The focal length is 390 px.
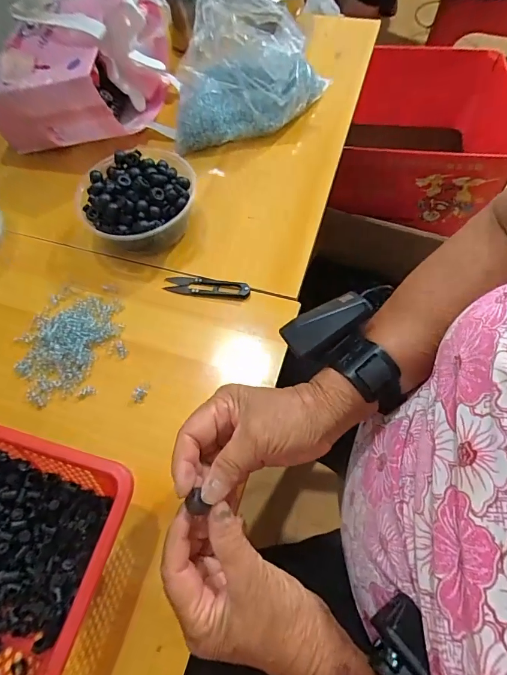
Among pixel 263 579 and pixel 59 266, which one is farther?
pixel 59 266

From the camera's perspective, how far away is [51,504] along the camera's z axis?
34.1 cm

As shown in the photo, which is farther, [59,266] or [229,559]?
[59,266]

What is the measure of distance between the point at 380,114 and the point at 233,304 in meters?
0.870

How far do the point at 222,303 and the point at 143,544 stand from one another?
0.255 metres

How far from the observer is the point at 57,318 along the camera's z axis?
42.9 cm

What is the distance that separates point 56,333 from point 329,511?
0.639m

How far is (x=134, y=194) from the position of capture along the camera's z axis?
448 millimetres

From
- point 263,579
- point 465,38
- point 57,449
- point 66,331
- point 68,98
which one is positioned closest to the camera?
point 263,579

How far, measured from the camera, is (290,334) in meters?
0.307

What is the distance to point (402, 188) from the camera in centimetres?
81.9

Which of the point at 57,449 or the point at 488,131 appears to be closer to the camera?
the point at 57,449

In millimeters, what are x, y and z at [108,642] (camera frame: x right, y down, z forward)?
(-118, 249, 316)

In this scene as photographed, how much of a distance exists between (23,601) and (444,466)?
349 mm

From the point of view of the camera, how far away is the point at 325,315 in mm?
306

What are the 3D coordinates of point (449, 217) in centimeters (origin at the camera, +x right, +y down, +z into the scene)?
(43.6, -26.8, 86.5)

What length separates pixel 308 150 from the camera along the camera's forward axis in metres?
0.581

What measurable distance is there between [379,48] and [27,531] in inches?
42.74

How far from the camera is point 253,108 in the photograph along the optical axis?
540 millimetres

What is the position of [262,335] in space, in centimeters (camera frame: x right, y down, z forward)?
(1.0, -0.2, 43.0)

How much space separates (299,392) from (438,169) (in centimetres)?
69.0

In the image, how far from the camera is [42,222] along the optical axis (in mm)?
522

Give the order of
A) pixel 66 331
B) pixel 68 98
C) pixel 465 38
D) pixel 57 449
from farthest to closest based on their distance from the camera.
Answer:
pixel 465 38, pixel 68 98, pixel 66 331, pixel 57 449
